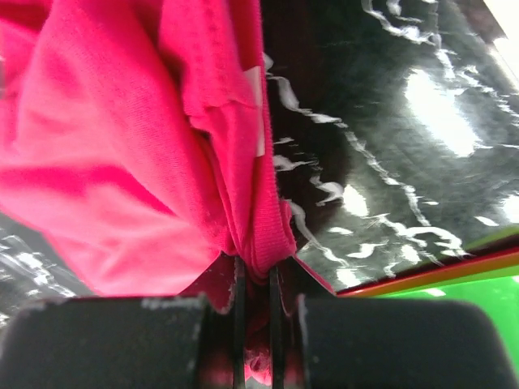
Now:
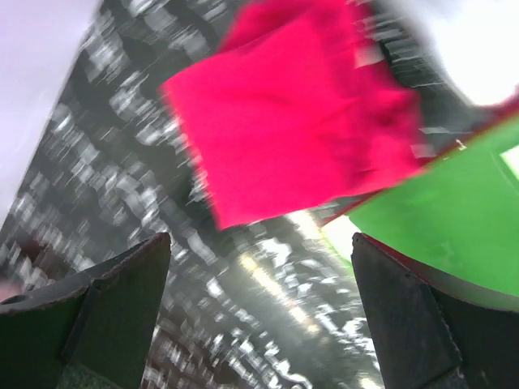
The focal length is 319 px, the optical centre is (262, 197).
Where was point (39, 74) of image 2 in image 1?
out of view
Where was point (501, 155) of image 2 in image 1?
out of view
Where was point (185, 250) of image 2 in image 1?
hidden
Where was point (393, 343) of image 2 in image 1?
on the gripper
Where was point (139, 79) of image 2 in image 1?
out of view
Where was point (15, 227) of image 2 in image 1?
out of view
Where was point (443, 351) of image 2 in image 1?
on the gripper
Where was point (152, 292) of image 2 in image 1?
on the gripper
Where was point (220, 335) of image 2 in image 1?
hidden
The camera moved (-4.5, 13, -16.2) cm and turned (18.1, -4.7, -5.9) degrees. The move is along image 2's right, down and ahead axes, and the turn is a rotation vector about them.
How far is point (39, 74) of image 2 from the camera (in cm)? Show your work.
Match in image 1: out of view, so can't triangulate
Estimated depth ≈ 38.4 cm
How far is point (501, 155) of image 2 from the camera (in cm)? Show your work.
Match in image 1: out of view, so can't triangulate
Estimated depth ≈ 26.5 cm
